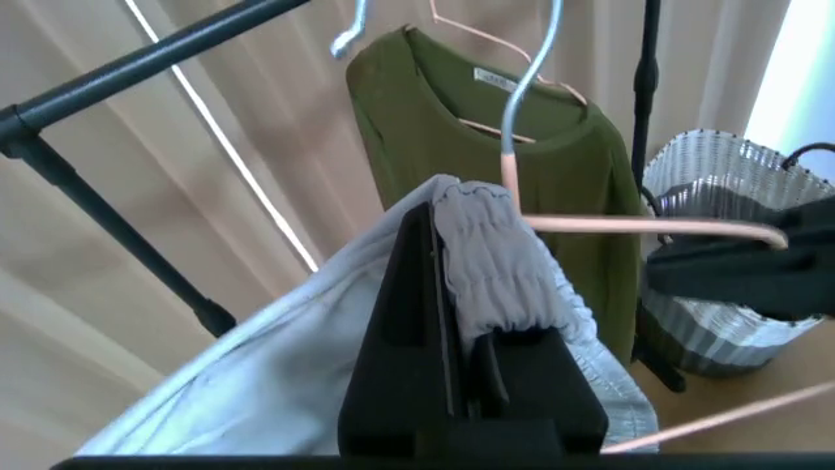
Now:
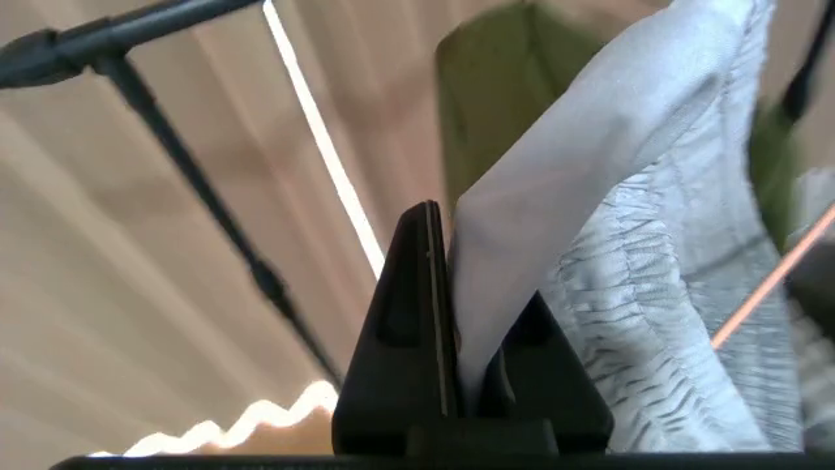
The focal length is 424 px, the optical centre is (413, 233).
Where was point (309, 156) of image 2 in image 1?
[236, 192]
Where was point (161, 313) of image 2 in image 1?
[110, 375]
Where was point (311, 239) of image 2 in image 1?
[253, 271]
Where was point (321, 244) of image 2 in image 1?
[264, 274]
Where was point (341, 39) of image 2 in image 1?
[247, 80]
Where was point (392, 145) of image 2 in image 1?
[315, 169]
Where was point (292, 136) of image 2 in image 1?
[216, 176]
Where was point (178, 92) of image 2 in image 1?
[90, 153]
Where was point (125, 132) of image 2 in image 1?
[40, 200]
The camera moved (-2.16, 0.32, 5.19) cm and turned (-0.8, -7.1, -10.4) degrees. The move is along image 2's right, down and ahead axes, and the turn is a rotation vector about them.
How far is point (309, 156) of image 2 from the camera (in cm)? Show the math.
Same point in image 1: (236, 192)
Lens distortion: small
Corrected for the turn = (236, 192) rotated by (0.8, 7.1, 10.4) degrees = (305, 162)
Disparity in y = 162 - 156 = 6 px, too small to triangulate
Estimated depth ≈ 73.9 cm
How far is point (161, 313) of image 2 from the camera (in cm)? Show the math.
Same point in image 1: (110, 375)
Lens distortion: small
Corrected for the turn = (110, 375) rotated by (0.8, 7.1, 10.4) degrees = (166, 310)
Disparity in x = 166 - 161 = 5 px, too small to triangulate
Estimated depth ≈ 91.4 cm
